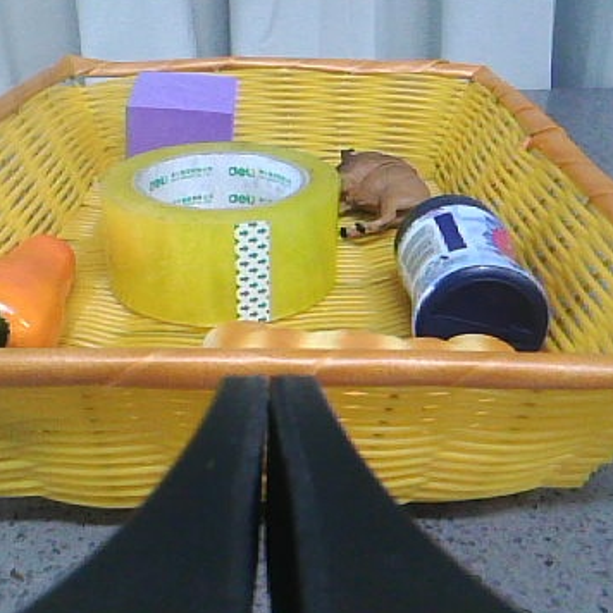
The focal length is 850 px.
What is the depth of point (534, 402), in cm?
22.4
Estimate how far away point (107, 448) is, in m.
0.239
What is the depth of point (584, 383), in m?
0.213
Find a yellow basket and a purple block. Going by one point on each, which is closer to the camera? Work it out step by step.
Yellow basket: pixel (83, 422), depth ≈ 23.1 cm
Purple block: pixel (174, 109), depth ≈ 46.6 cm
Comparison: 23.1 < 46.6
Answer: yellow basket
